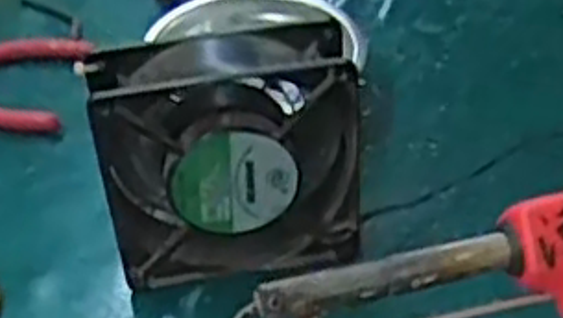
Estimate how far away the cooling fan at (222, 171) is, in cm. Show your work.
Opposite edges: (98, 168), (361, 133)
Physical size ≈ 13.0 cm
Size in the image = √((361 - 98)² + (168 - 133)²) = 265 px
Focal length ≈ 1060 px
Depth = focal length · physical size / size in the image = 1060 · 13.0 / 265 = 52.0 cm
